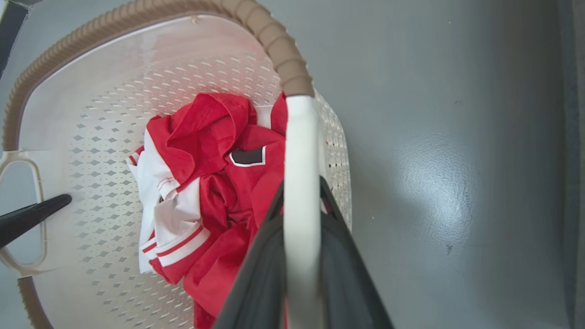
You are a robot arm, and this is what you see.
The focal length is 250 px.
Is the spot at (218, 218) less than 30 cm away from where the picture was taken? yes
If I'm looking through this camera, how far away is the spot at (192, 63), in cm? approx. 17.5 cm
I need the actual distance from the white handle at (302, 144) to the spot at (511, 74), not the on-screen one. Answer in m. approx. 0.221 m
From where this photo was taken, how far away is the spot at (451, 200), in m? approx. 0.208 m
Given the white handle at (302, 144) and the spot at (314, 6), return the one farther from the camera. the spot at (314, 6)
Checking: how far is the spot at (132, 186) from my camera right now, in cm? approx. 24.9 cm
